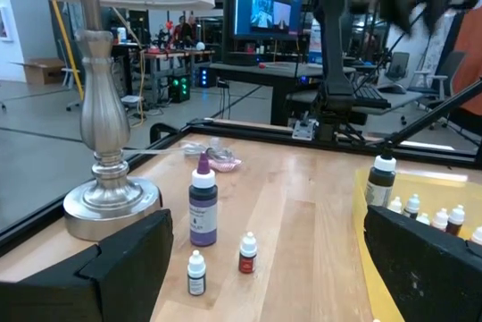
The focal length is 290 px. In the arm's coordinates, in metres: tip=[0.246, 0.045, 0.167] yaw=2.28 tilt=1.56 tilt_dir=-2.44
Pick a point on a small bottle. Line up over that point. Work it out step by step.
Small bottle: pixel (196, 263)
Where the gripper would land: below the picture
Offset right in the picture ≈ -0.046 m
Offset up in the picture ≈ 0.134 m
Picture right, in the arm's axes = (cos(yaw), sin(yaw)) = (cos(2.28), sin(2.28)) = (-0.651, 0.759)
Picture up, in the arm's axes = (-sin(yaw), cos(yaw)) = (-0.759, -0.651)
Move = offset right × picture right + offset up × picture up = -0.046 × (-0.651, 0.759) + 0.134 × (-0.759, -0.651) = (-0.072, -0.122) m
New position = tip + move = (0.246, 0.045) + (-0.072, -0.122) = (0.174, -0.077) m
Distance to move = √((-0.072)² + (-0.122)²) = 0.142 m
Lined up before the move (within 0.02 m)? 0.142 ≥ 0.02, so no
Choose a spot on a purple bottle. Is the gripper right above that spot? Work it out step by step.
Purple bottle: pixel (203, 188)
Where the gripper would land: below the picture
Offset right in the picture ≈ -0.047 m
Offset up in the picture ≈ 0.204 m
Picture right, in the arm's axes = (cos(yaw), sin(yaw)) = (cos(2.28), sin(2.28)) = (-0.651, 0.759)
Picture up, in the arm's axes = (-sin(yaw), cos(yaw)) = (-0.759, -0.651)
Move = offset right × picture right + offset up × picture up = -0.047 × (-0.651, 0.759) + 0.204 × (-0.759, -0.651) = (-0.124, -0.168) m
New position = tip + move = (0.246, 0.045) + (-0.124, -0.168) = (0.122, -0.123) m
Distance to move = √((-0.124)² + (-0.168)²) = 0.209 m
Lined up (within 0.02 m)? 0.209 ≥ 0.02, so no
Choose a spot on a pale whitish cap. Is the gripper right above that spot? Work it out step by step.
Pale whitish cap: pixel (248, 247)
Where the gripper would land: below the picture
Offset right in the picture ≈ 0.006 m
Offset up in the picture ≈ 0.166 m
Picture right, in the arm's axes = (cos(yaw), sin(yaw)) = (cos(2.28), sin(2.28)) = (-0.651, 0.759)
Picture up, in the arm's axes = (-sin(yaw), cos(yaw)) = (-0.759, -0.651)
Move = offset right × picture right + offset up × picture up = 0.006 × (-0.651, 0.759) + 0.166 × (-0.759, -0.651) = (-0.130, -0.104) m
New position = tip + move = (0.246, 0.045) + (-0.130, -0.104) = (0.116, -0.059) m
Distance to move = √((-0.130)² + (-0.104)²) = 0.166 m
Lined up (within 0.02 m)? 0.166 ≥ 0.02, so no
